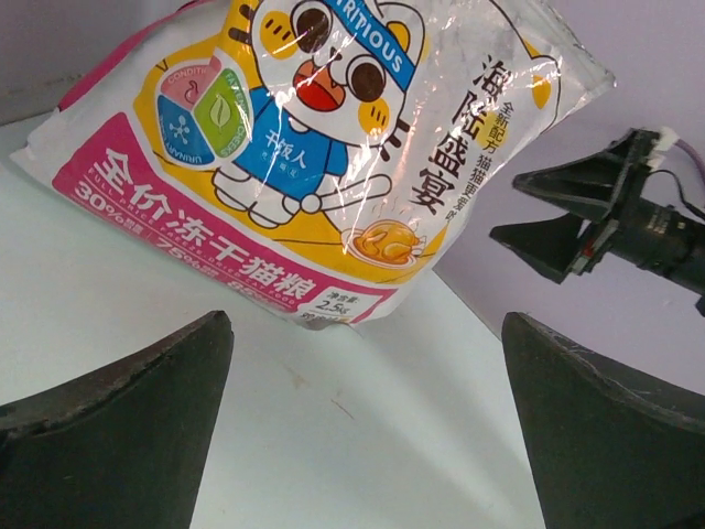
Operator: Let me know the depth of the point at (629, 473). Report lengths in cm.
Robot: 7.5
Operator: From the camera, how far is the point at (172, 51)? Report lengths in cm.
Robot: 24.3
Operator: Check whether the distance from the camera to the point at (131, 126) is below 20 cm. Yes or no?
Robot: no
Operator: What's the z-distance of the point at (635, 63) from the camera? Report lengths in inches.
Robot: 18.0
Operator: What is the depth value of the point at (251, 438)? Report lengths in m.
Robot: 0.318
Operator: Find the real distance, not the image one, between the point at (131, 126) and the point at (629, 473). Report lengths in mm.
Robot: 270
